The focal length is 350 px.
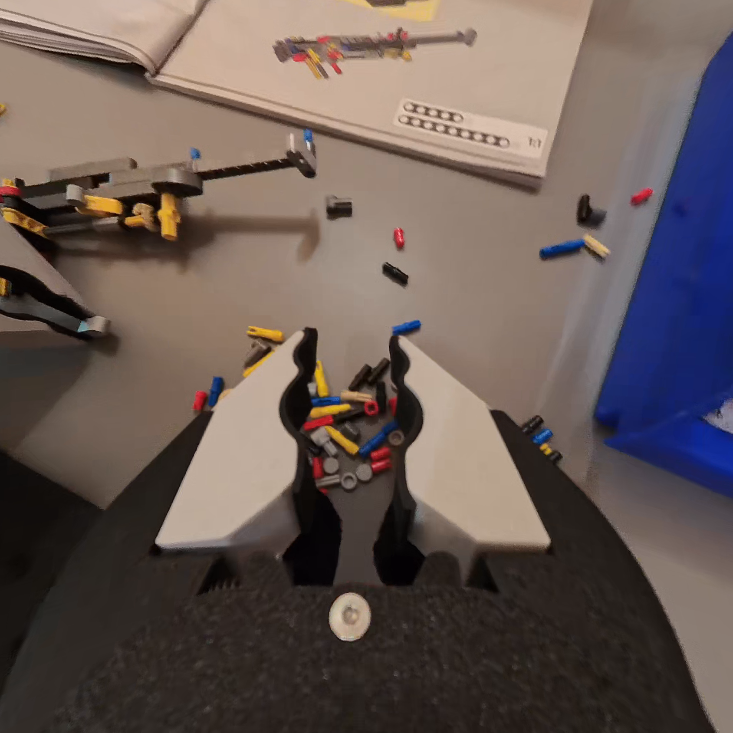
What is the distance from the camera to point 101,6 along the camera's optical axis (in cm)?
25.0

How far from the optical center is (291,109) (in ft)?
0.762

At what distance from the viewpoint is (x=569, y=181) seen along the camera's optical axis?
222 millimetres

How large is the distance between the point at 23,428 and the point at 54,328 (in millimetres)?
58

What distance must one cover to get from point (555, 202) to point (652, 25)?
168mm

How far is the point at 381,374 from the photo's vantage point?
0.185 metres

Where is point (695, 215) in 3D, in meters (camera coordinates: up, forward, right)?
(0.071, 0.170, 0.153)

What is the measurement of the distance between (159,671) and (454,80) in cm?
31.3

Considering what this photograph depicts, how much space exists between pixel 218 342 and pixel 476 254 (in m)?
0.156

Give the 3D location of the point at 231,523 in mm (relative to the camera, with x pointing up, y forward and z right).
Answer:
(-30, 64, -26)

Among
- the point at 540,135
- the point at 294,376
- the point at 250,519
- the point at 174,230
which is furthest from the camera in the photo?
the point at 540,135

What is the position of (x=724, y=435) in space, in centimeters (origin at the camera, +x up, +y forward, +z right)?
(-2.5, 12.9, 12.8)

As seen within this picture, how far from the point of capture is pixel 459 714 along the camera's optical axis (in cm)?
4.0

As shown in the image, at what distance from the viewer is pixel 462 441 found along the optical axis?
8.4cm

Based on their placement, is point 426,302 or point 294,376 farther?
point 426,302

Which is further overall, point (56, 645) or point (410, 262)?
point (410, 262)

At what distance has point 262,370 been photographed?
109 mm

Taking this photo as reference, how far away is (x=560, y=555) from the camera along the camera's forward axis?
61 mm

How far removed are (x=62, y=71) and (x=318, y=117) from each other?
190 mm

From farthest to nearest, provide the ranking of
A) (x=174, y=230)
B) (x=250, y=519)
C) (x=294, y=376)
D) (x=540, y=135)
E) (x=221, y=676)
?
(x=540, y=135) → (x=174, y=230) → (x=294, y=376) → (x=250, y=519) → (x=221, y=676)

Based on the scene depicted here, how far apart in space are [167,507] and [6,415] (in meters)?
0.191

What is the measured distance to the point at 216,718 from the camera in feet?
0.129

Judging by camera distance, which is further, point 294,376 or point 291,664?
point 294,376
